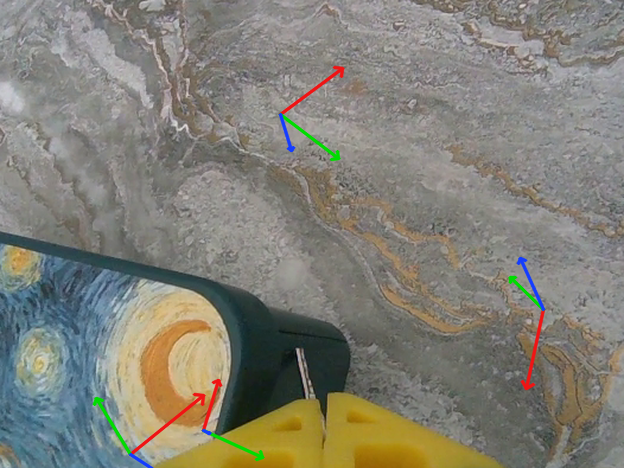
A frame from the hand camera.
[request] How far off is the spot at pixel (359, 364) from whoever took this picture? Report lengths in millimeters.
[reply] Approx. 150 mm
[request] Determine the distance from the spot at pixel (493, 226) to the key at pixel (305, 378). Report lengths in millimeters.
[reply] Approx. 83 mm
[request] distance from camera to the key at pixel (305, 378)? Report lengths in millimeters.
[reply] Approx. 100 mm
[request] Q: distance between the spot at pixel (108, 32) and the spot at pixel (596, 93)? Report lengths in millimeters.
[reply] Approx. 222 mm
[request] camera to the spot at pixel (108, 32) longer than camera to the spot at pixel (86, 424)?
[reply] Yes
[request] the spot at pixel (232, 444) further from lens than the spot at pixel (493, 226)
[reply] No
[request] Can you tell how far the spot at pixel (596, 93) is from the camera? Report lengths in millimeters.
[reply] Approx. 146 mm
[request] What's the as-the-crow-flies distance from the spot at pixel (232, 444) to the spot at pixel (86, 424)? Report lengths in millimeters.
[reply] Approx. 37 mm
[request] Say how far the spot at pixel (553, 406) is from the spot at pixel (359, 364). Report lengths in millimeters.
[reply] Approx. 58 mm
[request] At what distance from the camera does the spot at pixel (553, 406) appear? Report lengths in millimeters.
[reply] Approx. 128 mm
